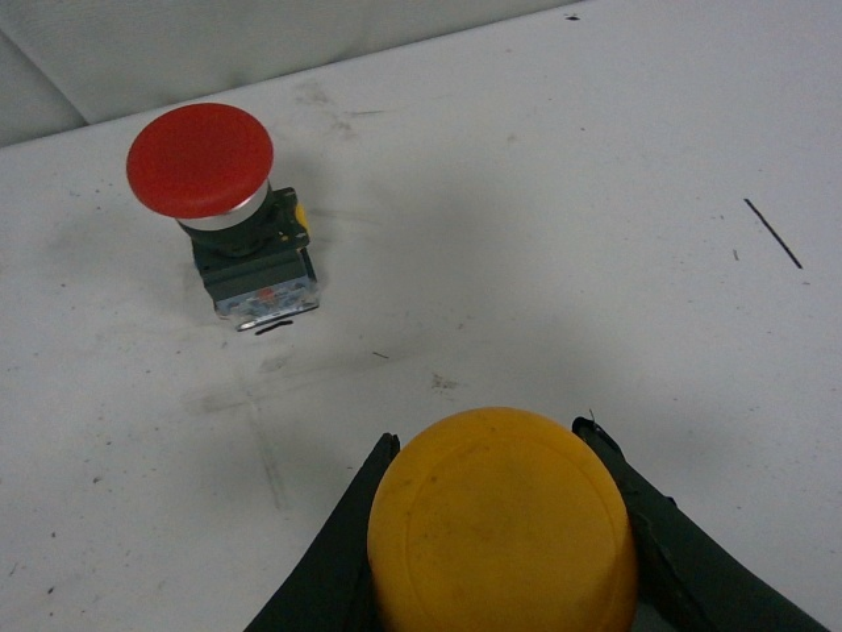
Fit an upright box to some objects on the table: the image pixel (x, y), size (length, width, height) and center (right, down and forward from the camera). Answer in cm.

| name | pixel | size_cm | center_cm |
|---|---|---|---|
| red push button switch | [205, 167] | [3.9, 3.3, 7.5] | [-5.7, -2.7, 17.1] |

